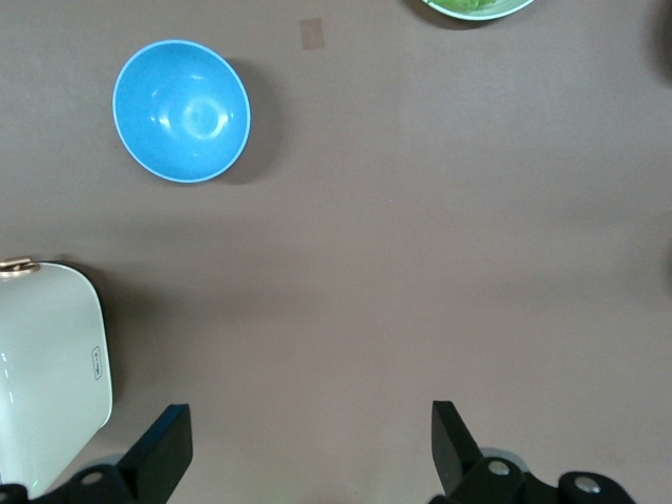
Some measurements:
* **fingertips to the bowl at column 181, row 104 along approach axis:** 0.29 metres
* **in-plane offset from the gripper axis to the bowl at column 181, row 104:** left 0.16 metres, up 0.20 metres
